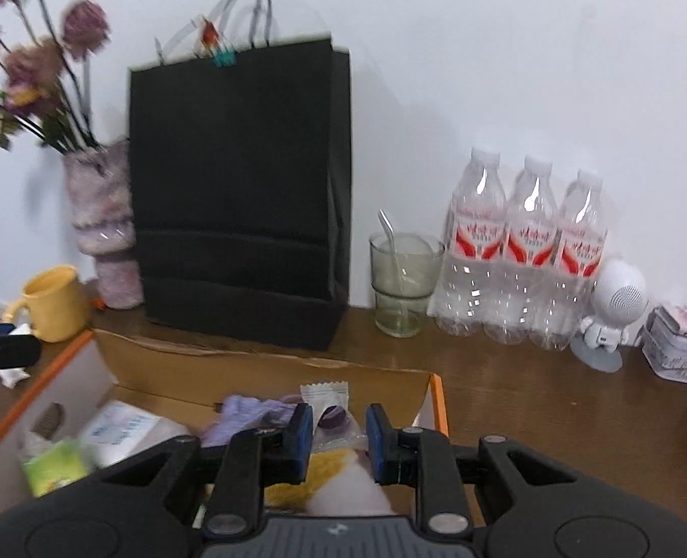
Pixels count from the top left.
Tell me the distance between the camera and the spot at (x=285, y=210). Answer in a sentence.
The z-distance from the camera to the spot at (x=285, y=210) is 367 millimeters.
The spot at (x=447, y=375) is how far from the camera? Answer in a sentence.
The distance from the camera to the spot at (x=447, y=375) is 391 millimeters.
How far away does the spot at (x=193, y=291) sit from the point where this was shot? Answer in a sentence.
The z-distance from the camera to the spot at (x=193, y=291) is 433 millimeters.
From the camera's point of view, is the spot at (x=557, y=458) more than 200 millimeters away?
Yes.
Tell me by how much the spot at (x=53, y=260) is farther from the camera than the spot at (x=227, y=38). Answer in a sentence.
The spot at (x=53, y=260) is farther from the camera than the spot at (x=227, y=38) by 251 millimeters.
